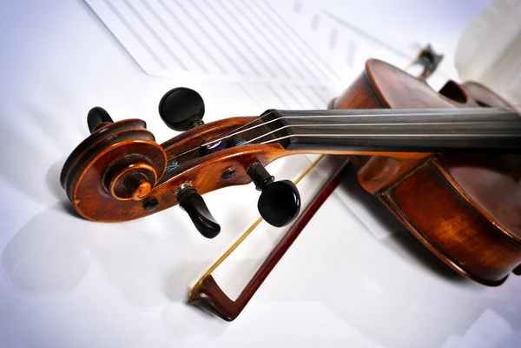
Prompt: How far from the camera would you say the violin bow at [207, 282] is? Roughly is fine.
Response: 0.64 metres.

